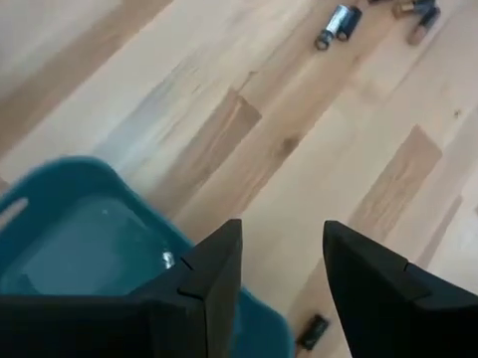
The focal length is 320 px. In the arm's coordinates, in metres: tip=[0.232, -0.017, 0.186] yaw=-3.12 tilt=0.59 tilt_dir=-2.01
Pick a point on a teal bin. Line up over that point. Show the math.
Teal bin: pixel (84, 243)
Where the gripper would land: (207, 239)
Offset right in the picture ≈ -0.100 m
Offset up in the picture ≈ -0.003 m
Picture right, in the arm's axes = (cos(yaw), sin(yaw)) = (cos(-3.12), sin(-3.12)) = (-1.000, -0.022)
Picture up, in the arm's axes = (-sin(yaw), cos(yaw)) = (0.022, -1.000)
Move = offset right × picture right + offset up × picture up = -0.100 × (-1.000, -0.022) + (-0.003) × (0.022, -1.000) = (0.100, 0.005) m
New position = tip + move = (0.232, -0.017) + (0.100, 0.005) = (0.332, -0.012) m
Length of the move = √(0.100² + 0.005²) = 0.100 m
Lined up before moving (within 0.02 m)? 0.100 ≥ 0.02, so no
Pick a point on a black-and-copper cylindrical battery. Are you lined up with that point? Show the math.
Black-and-copper cylindrical battery: pixel (431, 16)
Where the gripper would land: (207, 239)
Offset right in the picture ≈ 0.240 m
Offset up in the picture ≈ 0.244 m
Picture right, in the arm's axes = (cos(yaw), sin(yaw)) = (cos(-3.12), sin(-3.12)) = (-1.000, -0.022)
Picture up, in the arm's axes = (-sin(yaw), cos(yaw)) = (0.022, -1.000)
Move = offset right × picture right + offset up × picture up = 0.240 × (-1.000, -0.022) + 0.244 × (0.022, -1.000) = (-0.235, -0.249) m
New position = tip + move = (0.232, -0.017) + (-0.235, -0.249) = (-0.003, -0.266) m
Length of the move = √((-0.235)² + (-0.249)²) = 0.342 m
Lined up (within 0.02 m)? 0.342 ≥ 0.02, so no
